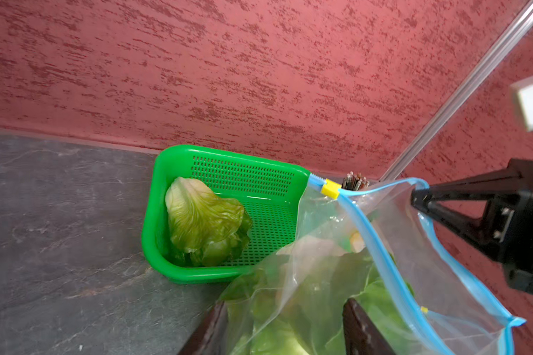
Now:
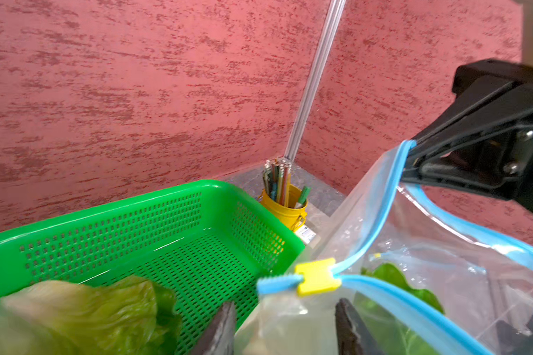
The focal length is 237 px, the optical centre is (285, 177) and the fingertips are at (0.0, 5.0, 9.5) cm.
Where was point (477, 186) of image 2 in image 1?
[468, 237]
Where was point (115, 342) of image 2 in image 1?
[217, 225]
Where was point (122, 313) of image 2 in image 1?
[224, 215]
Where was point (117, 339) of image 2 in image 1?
[218, 224]
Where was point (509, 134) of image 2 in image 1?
[497, 207]
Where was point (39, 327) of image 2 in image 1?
[190, 197]
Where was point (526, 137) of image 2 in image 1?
[502, 212]
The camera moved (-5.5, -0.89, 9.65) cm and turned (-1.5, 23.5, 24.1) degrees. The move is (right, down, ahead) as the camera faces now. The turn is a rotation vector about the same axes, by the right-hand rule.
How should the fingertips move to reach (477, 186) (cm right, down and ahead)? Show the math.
In image 1: (468, 237)
Lens distortion: small
Without the rotation = (468, 237) rotated by (1.5, -23.5, -24.1) degrees = (352, 173)
Disparity in x = 352 − 477 = -125 px
Pixels from centre = 352 − 285 = 67 px
Depth = (focal length × move right − pixels from centre × move ahead) ÷ disparity = (237 × (-5.5) − 67 × 9.65) ÷ (-125) = (-1303.5 − 646.55) ÷ (-125) = -1950.05 ÷ (-125) = 15.6 cm
Right of the camera = (x − centre x) × depth ÷ focal length = (477 − 285) × 15.6 ÷ 237 = 12.6 cm
Down from the camera = (y − centre y) × depth ÷ focal length = (186 − 177) × 15.6 ÷ 237 = 0.6 cm
Offset = (right, down, depth) − fingertips = (12.6, 0.6, 15.6) − (0.0, 5.0, 9.5) = (12.6, -4.4, 6.1) cm
Between the fingers? no
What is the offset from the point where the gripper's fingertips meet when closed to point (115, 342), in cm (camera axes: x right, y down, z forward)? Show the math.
In image 1: (217, 225)
Lens distortion: small, but non-square pixels can throw off triangulation
Depth by eye ≈ 21.1 cm
Right of the camera ≈ -15.2 cm
Down from the camera ≈ 13.8 cm
Offset = (right, down, depth) − fingertips = (-15.2, 13.8, 21.1) − (0.0, 5.0, 9.5) = (-15.2, 8.8, 11.6) cm
Between the fingers? no
